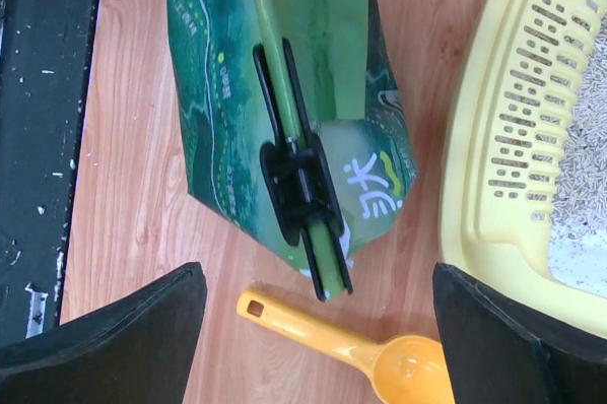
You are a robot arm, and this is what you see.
Between the litter box lip and the black clip, which would max() with key set to pixel x return, the litter box lip or the black clip?
A: the black clip
B: the litter box lip
B
For the longest reach from an image edge to the litter box lip, should the arm enter from the left or right edge?
A: right
B: left
B
